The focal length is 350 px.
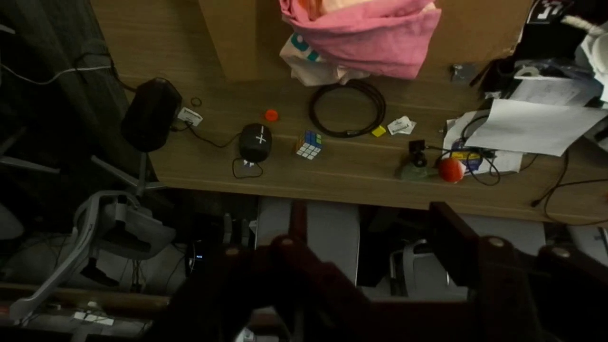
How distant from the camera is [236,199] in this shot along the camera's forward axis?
2.714m

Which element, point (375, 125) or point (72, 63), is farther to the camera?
point (72, 63)

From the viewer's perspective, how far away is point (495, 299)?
87mm

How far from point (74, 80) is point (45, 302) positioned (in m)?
1.233

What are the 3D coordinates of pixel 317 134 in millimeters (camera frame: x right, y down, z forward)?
(38, -119, 1073)

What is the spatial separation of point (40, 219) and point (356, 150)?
326.4cm

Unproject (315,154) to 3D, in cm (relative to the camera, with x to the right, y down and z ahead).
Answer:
(3.1, -5.7, 106.9)

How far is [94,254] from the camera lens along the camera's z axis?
80.27 inches

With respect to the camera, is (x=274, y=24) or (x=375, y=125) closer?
(x=274, y=24)

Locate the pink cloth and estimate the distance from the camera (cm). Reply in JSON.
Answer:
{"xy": [365, 40], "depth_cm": 45.4}

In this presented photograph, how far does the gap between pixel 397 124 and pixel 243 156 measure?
46.3cm

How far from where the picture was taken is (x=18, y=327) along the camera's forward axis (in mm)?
1784

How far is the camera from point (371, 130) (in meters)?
1.052

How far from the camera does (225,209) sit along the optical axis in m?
2.825

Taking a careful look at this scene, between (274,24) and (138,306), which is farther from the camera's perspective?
(138,306)

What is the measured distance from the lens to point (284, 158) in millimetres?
1172

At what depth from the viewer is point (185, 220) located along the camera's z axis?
2.765 metres

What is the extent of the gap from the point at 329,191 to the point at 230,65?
2.638ft
